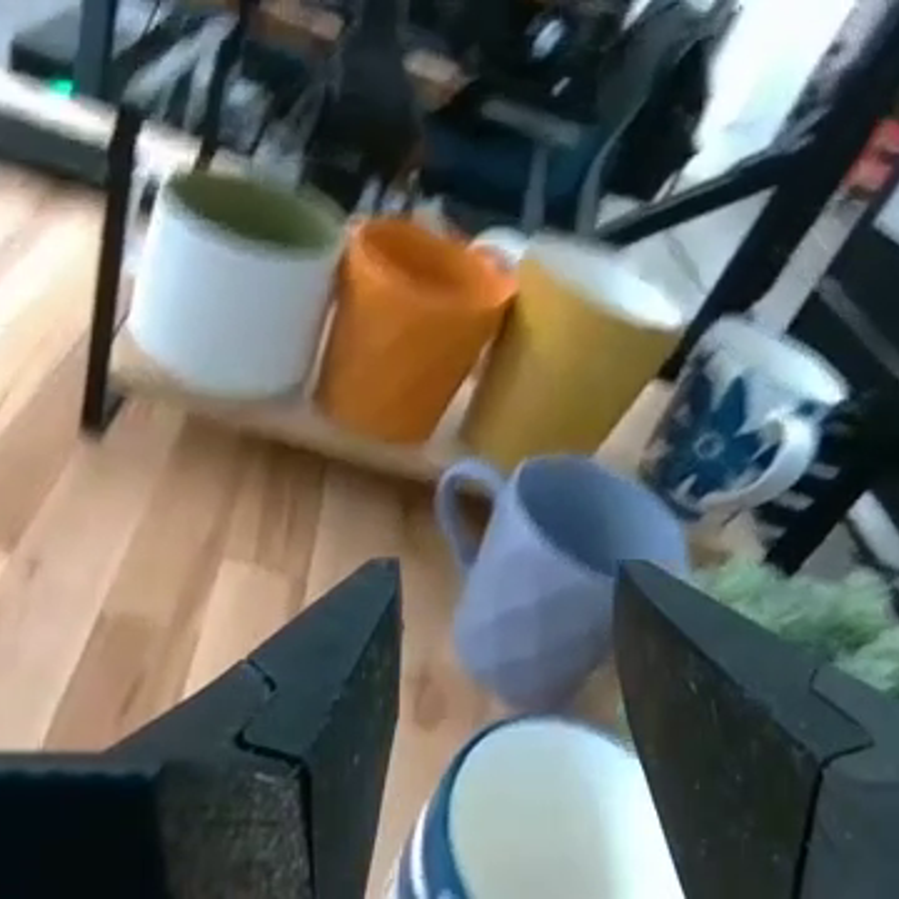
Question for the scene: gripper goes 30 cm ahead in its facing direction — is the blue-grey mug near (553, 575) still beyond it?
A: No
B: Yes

A

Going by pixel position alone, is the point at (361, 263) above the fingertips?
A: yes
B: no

A

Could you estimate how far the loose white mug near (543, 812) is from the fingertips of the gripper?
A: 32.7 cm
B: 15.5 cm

B

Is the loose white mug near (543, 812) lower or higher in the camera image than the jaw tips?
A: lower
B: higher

A

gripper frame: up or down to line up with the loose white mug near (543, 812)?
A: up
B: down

B

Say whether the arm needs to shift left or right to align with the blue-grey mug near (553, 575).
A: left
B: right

B

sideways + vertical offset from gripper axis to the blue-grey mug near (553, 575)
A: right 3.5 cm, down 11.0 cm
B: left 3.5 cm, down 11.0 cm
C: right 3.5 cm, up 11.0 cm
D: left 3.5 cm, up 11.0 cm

A

